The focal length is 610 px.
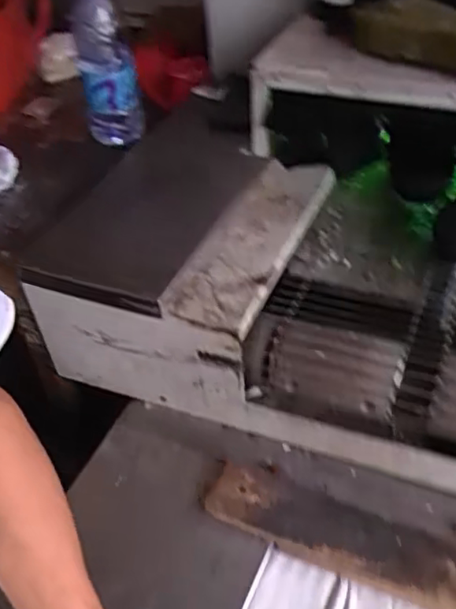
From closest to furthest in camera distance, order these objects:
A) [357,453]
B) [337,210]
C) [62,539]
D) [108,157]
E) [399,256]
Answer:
[62,539], [357,453], [399,256], [337,210], [108,157]

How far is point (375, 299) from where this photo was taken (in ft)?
2.566

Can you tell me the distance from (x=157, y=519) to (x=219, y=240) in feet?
1.146

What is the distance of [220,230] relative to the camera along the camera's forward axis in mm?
787

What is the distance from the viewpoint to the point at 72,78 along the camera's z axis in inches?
45.32

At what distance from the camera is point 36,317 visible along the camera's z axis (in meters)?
0.772

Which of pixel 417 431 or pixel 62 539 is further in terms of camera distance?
pixel 417 431

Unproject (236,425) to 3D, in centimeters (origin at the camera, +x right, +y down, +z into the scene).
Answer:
(1.1, 15.9, 77.9)

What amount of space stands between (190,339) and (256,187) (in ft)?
0.822

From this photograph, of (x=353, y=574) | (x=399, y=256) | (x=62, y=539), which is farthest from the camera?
(x=399, y=256)

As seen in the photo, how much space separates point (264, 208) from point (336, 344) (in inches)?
8.67

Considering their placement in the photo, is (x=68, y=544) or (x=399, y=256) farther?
(x=399, y=256)

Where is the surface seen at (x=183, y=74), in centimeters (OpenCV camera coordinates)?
(-7.4, -37.4, 105.6)

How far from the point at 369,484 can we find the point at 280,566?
0.152 meters

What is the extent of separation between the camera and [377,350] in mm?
680

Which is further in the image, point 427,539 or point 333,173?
point 333,173

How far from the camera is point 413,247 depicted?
2.703ft

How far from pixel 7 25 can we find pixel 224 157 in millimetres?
397

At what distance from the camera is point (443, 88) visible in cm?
74.3

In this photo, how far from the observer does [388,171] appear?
87.7 cm

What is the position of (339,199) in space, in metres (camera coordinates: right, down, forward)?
(0.167, -0.153, 0.933)

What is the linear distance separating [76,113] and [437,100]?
60.7cm

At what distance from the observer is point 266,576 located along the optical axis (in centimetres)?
65.0
